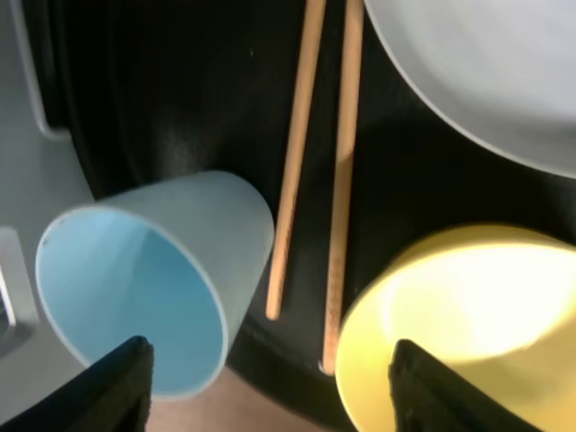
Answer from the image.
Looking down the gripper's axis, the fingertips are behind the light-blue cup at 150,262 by 72 millimeters.
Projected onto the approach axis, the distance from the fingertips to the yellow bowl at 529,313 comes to 68 millimeters.
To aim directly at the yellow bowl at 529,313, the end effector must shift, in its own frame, down.
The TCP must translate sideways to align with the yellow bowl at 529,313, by 116 millimeters right.
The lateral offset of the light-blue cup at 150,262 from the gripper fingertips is 51 millimeters left.
